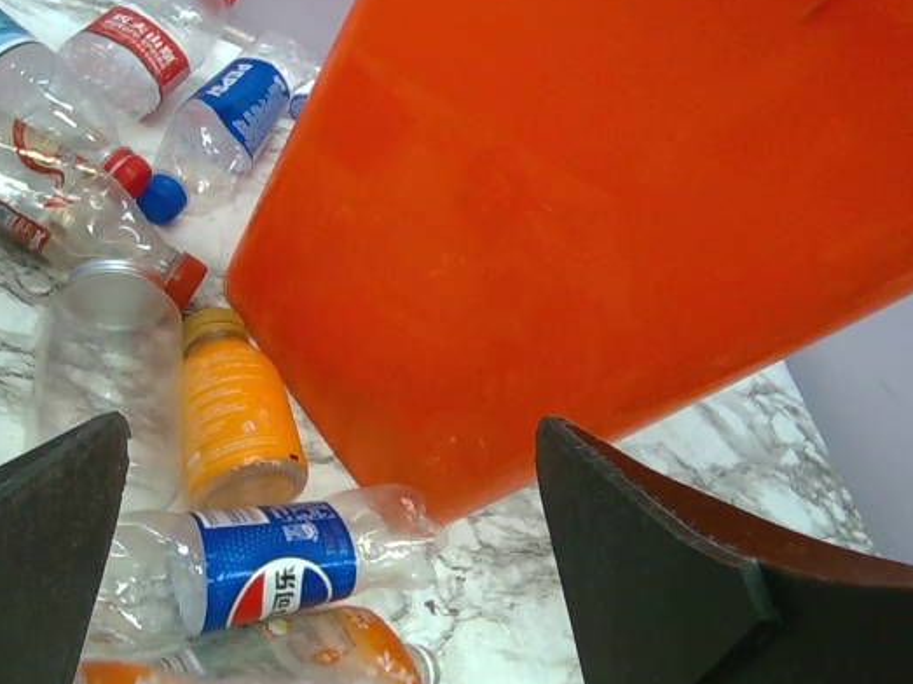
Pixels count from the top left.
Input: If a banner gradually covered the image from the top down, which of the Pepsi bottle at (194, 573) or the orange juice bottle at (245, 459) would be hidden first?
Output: The orange juice bottle
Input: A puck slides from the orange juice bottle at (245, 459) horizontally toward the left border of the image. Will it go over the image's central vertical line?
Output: No
